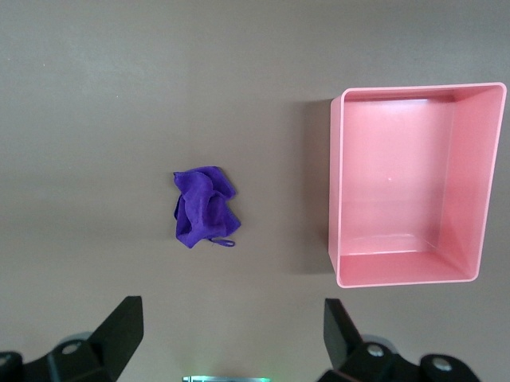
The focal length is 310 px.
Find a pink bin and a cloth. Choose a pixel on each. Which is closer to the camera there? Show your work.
Pink bin: pixel (410, 185), depth: about 57.6 cm
Cloth: pixel (205, 205), depth: about 51.7 cm
Depths: 51.7 < 57.6
Answer: cloth
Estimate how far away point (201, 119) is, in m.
0.545
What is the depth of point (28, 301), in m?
0.629
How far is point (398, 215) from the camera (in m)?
0.591
